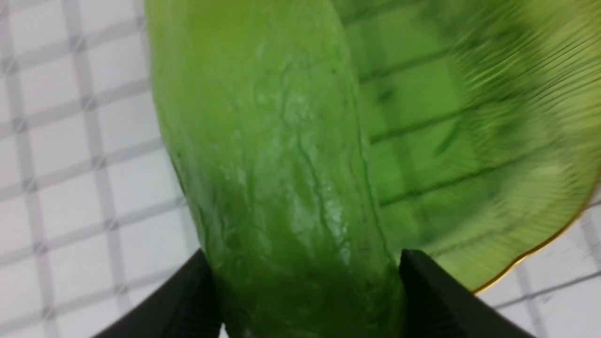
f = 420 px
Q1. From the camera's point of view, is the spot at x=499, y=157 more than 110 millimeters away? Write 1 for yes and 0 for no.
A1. 1

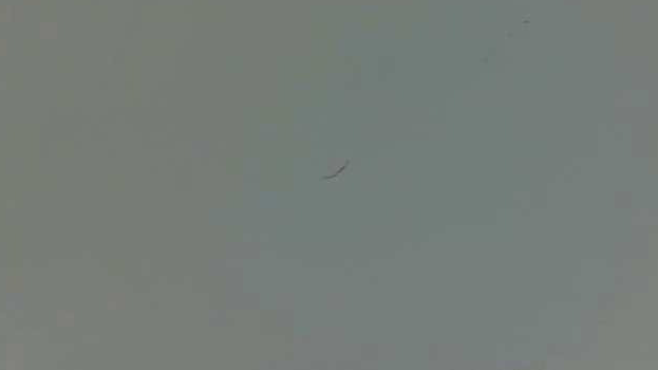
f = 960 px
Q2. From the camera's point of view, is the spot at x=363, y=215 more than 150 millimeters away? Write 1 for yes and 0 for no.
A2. 1

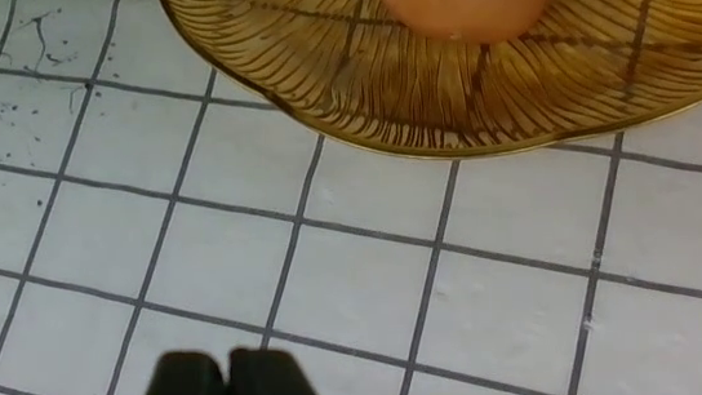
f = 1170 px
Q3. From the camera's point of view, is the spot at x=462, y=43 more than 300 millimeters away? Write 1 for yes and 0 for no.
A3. 1

